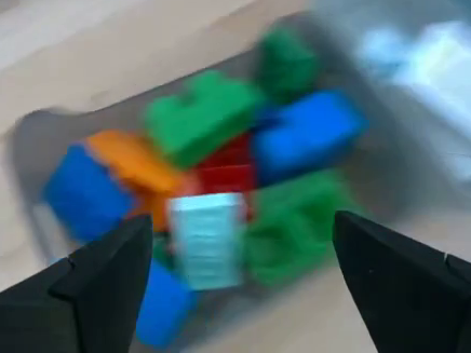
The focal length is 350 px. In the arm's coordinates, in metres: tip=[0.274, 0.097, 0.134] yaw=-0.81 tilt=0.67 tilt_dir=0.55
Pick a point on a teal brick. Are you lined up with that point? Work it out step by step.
Teal brick: pixel (207, 239)
Going straight down, the gripper lands at: (203, 244)
Error right in the picture ≈ 0.003 m
Error up in the picture ≈ 0.003 m
Picture right, in the arm's axes = (cos(yaw), sin(yaw)) = (cos(-0.81), sin(-0.81)) = (0.689, -0.724)
Picture up, in the arm's axes = (-sin(yaw), cos(yaw)) = (0.724, 0.689)
Move = error right × picture right + error up × picture up = 0.003 × (0.689, -0.724) + 0.003 × (0.724, 0.689) = (0.004, 0.000) m
Target = tip + move = (0.274, 0.097) + (0.004, 0.000) = (0.278, 0.097) m
Distance to move = √(0.004² + 0.000²) = 0.004 m
Lined up (within 0.02 m)? 0.004 < 0.02, so yes
